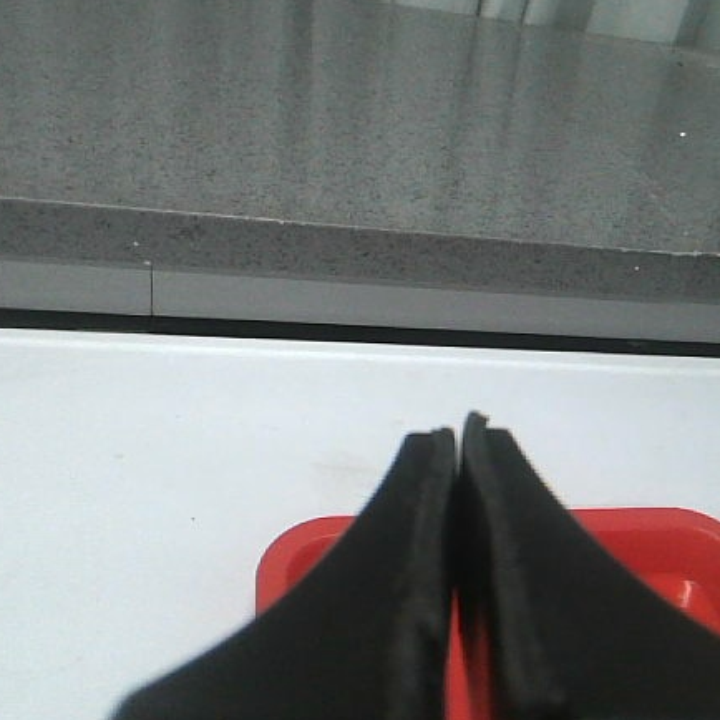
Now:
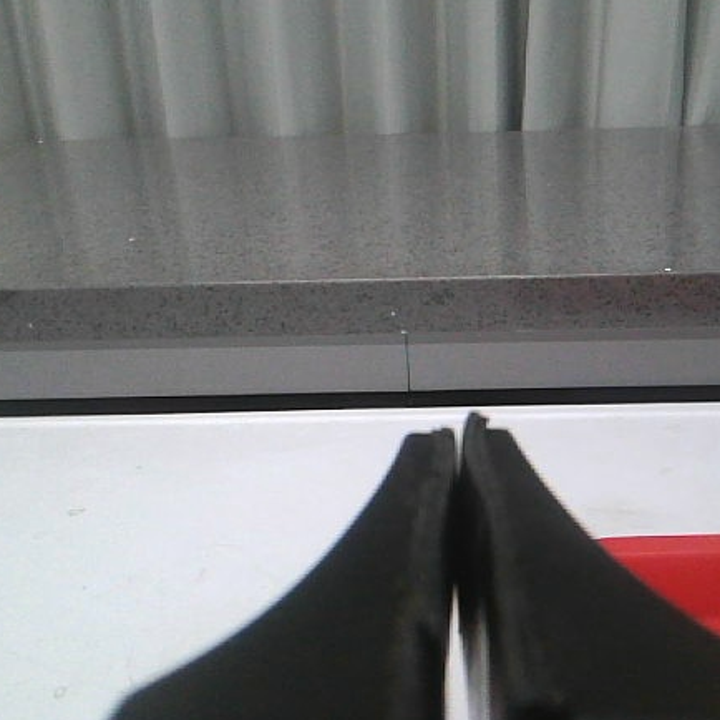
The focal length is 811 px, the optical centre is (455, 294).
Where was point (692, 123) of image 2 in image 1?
[488, 14]
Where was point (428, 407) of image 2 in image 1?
[172, 335]
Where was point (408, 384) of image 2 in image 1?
[149, 308]
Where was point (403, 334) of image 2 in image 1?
[147, 264]
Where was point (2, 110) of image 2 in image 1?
out of view
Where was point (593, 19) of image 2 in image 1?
out of view
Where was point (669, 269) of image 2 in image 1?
[428, 228]
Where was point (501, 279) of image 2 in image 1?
[258, 222]
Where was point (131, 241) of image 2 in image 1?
out of view
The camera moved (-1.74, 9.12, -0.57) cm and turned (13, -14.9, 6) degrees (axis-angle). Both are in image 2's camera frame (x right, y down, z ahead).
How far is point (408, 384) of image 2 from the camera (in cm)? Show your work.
Match in image 1: (149, 308)
Lens distortion: small
Without the rotation = (149, 308) rotated by (-13, 14.9, -6) degrees = (380, 511)
Disparity in y = 511 − 384 = 127 px
Pixels from centre = 511 − 294 = 217 px
Depth = (focal length × move down − pixels from centre × move ahead) / disparity = (811 × 9.12 − 217 × (-0.57)) / 127 = (7396.32 − (-123.69)) / 127 = 7520.01 / 127 = 59.2 cm
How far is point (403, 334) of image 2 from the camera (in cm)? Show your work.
Match in image 1: (147, 264)
Lens distortion: small
Without the rotation = (147, 264) rotated by (-13, 14.9, -6) degrees = (376, 467)
Disparity in y = 467 − 334 = 133 px
Pixels from centre = 467 − 294 = 173 px
Depth = (focal length × move down − pixels from centre × move ahead) / disparity = (811 × 9.12 − 173 × (-0.57)) / 133 = (7396.32 − (-98.61)) / 133 = 7494.93 / 133 = 56.4 cm
